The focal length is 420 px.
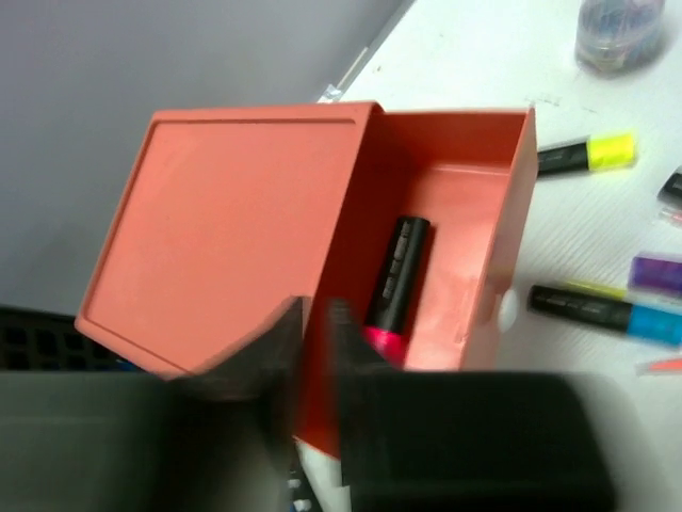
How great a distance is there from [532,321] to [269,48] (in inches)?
15.94

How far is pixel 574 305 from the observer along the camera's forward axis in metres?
0.334

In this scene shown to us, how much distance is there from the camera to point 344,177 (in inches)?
8.85

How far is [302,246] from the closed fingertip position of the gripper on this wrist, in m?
0.081

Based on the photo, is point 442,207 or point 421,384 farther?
point 442,207

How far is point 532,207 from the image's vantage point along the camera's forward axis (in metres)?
0.384

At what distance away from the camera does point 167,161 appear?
30.9cm

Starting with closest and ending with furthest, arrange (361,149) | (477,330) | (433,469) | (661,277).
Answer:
(433,469), (477,330), (361,149), (661,277)

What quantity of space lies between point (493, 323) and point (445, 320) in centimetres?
3.8

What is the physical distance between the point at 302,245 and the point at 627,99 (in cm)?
33.8

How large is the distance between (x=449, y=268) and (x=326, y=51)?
0.395 m

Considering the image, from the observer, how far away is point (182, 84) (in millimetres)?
443

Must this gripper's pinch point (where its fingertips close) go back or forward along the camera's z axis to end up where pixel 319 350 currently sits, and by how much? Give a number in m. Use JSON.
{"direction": "forward", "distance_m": 0.081}

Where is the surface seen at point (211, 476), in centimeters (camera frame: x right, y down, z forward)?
(-1.6, 2.8, 5.4)

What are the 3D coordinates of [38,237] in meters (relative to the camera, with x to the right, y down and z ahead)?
(-0.312, -0.024, 0.440)

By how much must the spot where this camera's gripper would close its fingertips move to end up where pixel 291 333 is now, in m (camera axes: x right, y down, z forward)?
(-0.006, 0.003, -0.038)

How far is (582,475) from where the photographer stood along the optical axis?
29 millimetres

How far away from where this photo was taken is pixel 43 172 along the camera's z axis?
1.335 feet

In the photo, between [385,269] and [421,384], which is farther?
[385,269]

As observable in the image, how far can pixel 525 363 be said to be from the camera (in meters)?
0.353

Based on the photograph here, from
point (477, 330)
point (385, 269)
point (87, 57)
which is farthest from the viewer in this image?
point (87, 57)

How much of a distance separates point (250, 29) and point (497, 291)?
0.406 m

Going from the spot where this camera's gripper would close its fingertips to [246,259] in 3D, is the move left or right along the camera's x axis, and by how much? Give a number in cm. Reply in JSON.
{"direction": "left", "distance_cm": 4.5}

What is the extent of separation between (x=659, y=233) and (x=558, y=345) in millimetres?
118

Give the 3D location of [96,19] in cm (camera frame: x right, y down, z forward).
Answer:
(-20.9, -21.2, 36.5)

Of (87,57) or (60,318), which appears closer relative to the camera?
(60,318)

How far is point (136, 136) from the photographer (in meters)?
0.444
